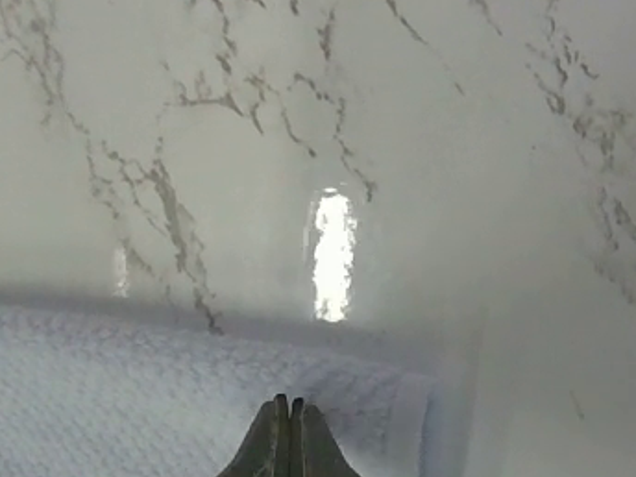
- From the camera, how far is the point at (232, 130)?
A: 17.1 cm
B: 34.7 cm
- A: 17.1 cm
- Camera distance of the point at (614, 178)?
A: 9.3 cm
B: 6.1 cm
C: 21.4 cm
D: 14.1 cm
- D: 14.1 cm
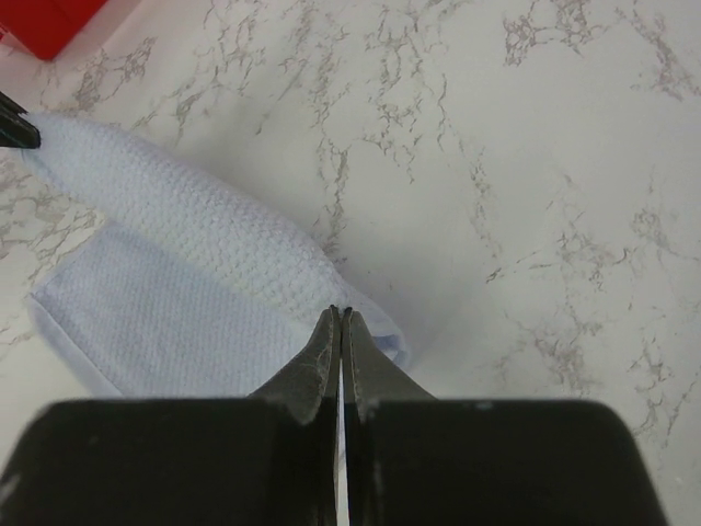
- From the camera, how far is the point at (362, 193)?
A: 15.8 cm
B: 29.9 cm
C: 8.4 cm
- B: 29.9 cm
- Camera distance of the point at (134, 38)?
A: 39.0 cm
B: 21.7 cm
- A: 39.0 cm
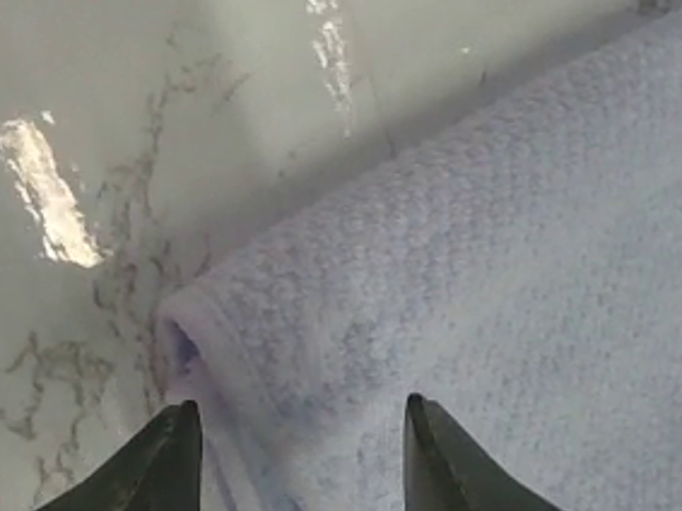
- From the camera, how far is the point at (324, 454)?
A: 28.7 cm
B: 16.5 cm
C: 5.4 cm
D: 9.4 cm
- B: 16.5 cm
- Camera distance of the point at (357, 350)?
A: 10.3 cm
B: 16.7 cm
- B: 16.7 cm
